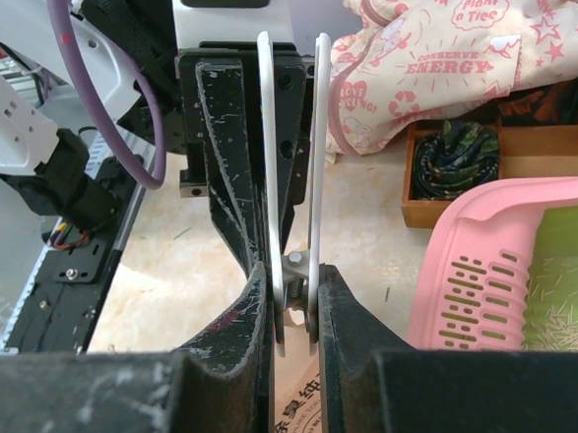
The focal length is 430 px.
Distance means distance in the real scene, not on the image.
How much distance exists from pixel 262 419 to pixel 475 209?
11.38 inches

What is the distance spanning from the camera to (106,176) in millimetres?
621

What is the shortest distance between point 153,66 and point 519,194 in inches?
10.77

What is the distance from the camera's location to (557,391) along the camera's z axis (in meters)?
0.031

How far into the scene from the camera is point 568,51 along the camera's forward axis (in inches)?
12.67

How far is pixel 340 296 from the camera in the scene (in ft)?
0.359

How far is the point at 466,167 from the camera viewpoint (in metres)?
0.386

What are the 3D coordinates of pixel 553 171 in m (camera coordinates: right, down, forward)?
(0.268, -0.045, 0.411)

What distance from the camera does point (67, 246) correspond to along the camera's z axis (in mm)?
585

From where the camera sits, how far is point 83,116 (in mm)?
737

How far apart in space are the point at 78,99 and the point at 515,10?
706 mm

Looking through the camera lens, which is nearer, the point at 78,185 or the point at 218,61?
the point at 218,61

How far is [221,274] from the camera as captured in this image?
0.494 meters

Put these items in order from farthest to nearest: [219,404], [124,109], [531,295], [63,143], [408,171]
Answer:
1. [63,143]
2. [408,171]
3. [531,295]
4. [124,109]
5. [219,404]

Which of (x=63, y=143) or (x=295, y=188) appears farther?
(x=63, y=143)

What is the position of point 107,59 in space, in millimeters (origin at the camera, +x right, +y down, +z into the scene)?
(-122, -106, 294)

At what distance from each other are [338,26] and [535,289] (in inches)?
18.09

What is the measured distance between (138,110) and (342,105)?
19.9 centimetres

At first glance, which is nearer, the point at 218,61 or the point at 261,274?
the point at 261,274

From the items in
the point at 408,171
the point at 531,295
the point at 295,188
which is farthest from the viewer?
the point at 408,171

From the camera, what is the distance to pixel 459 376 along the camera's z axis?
0.105 feet

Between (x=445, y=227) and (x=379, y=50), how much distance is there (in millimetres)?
195

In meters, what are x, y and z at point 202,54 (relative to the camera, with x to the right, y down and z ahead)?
(-0.040, -0.076, 0.202)
